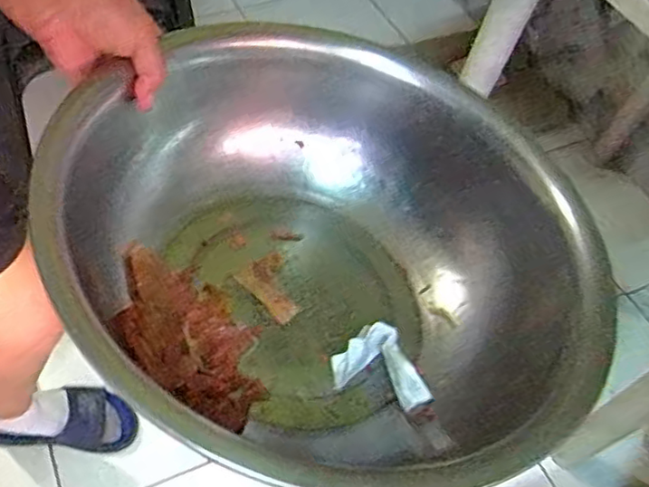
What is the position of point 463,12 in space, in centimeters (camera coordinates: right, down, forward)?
(36.9, -62.5, 176.4)

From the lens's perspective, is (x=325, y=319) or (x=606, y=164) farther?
(x=606, y=164)

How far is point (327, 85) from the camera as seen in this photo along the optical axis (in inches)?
21.35

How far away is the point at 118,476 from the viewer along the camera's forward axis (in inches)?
39.10

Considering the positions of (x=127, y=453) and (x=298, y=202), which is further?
(x=127, y=453)

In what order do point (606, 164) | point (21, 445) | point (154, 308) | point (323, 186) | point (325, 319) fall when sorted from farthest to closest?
point (606, 164) → point (21, 445) → point (323, 186) → point (325, 319) → point (154, 308)

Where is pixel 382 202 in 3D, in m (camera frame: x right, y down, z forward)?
(0.050, -0.036, 0.568)

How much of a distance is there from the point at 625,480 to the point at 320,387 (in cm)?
90.5

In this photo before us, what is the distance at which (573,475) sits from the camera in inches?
44.77

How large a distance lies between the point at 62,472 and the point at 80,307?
0.813 m

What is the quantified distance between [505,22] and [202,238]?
65.9cm

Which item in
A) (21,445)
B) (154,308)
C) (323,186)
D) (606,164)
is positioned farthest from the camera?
(606,164)

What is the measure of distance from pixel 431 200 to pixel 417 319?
0.104m

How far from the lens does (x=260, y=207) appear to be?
1.819 feet

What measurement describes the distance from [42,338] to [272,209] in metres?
0.307

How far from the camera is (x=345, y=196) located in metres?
0.572

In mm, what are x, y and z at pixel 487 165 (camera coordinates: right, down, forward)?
(129, -63, 526)

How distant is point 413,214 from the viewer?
55.7 cm

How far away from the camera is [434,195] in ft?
1.809

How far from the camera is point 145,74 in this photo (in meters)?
0.434

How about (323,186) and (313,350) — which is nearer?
(313,350)

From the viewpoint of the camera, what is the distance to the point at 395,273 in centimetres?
55.3

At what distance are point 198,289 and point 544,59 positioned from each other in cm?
156.3
